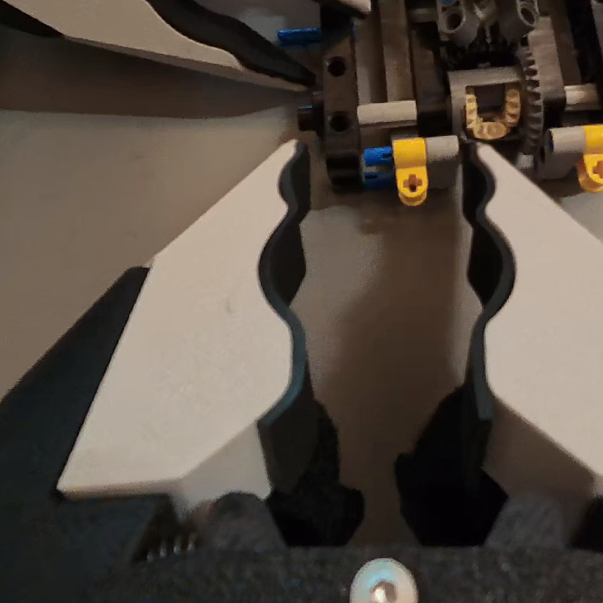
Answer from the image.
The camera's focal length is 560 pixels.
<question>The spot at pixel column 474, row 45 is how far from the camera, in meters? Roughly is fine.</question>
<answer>Around 0.13m.</answer>
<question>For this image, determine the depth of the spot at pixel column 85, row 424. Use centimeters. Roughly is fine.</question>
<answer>Looks like 8cm.</answer>
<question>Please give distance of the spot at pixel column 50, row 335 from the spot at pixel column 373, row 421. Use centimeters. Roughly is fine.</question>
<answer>roughly 9cm</answer>
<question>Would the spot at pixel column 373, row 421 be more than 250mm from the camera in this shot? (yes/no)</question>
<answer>No.</answer>
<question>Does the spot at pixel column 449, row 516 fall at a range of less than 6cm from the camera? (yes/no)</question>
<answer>No.</answer>
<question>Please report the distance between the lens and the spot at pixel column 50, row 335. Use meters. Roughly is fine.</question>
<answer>Estimated at 0.17m.</answer>
